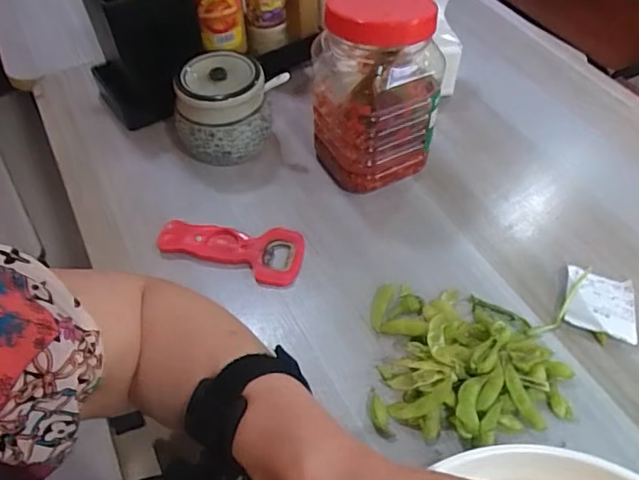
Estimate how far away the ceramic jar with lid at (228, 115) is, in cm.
53.3
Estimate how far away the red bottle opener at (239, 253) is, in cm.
47.7
